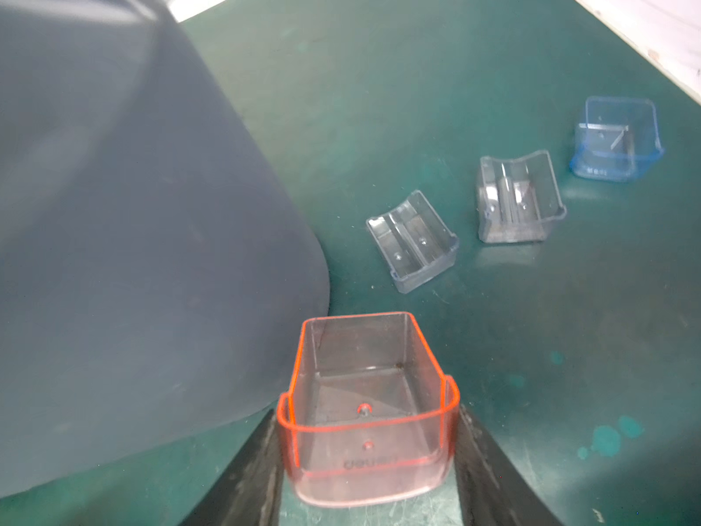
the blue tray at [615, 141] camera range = 24.6 centimeters
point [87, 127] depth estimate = 6.7 centimeters
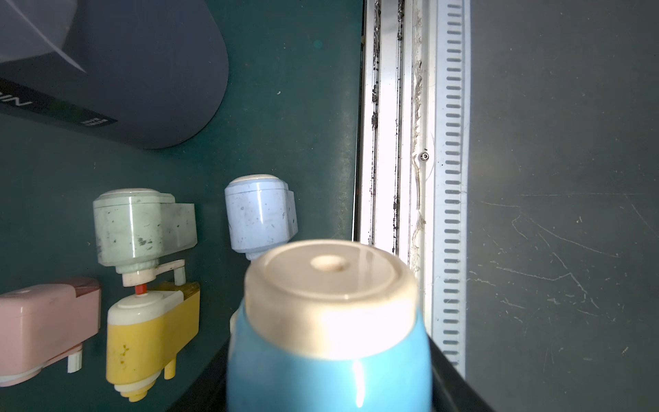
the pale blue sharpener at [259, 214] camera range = 20.1 centimeters
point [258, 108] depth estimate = 29.3 centimeters
